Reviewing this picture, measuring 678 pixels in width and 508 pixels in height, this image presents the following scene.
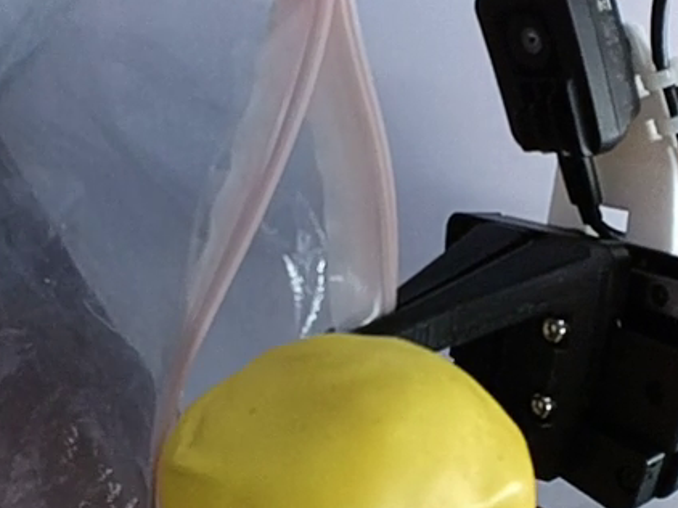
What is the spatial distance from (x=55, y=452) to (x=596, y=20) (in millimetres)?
320

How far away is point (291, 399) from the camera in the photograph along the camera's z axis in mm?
74

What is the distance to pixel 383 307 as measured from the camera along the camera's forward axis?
122mm

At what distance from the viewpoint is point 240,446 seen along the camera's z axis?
70 millimetres

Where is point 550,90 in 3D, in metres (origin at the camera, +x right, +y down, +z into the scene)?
(0.055, -0.043, 0.130)

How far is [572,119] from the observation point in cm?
12.5

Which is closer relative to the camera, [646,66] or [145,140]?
[646,66]

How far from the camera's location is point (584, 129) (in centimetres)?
12.5

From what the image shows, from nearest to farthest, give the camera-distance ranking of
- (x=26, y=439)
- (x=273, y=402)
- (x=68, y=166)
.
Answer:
1. (x=273, y=402)
2. (x=26, y=439)
3. (x=68, y=166)

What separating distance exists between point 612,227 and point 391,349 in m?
0.101

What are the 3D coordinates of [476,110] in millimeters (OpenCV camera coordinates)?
(118, -124, 446)

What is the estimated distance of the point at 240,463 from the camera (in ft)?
0.221

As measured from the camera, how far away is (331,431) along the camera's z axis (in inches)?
2.67

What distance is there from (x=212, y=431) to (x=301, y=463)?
0.016 m

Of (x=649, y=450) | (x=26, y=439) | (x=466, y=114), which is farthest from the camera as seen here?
(x=466, y=114)

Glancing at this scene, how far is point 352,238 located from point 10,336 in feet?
0.876

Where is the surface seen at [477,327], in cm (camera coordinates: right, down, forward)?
(3.2, 1.7, 12.0)

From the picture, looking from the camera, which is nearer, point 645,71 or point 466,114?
point 645,71

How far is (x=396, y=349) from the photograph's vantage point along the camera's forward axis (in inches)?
3.26

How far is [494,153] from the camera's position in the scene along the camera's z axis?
44.6 centimetres

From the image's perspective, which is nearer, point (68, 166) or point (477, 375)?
point (477, 375)

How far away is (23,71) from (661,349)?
1.595 feet

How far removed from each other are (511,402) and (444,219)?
0.332 m
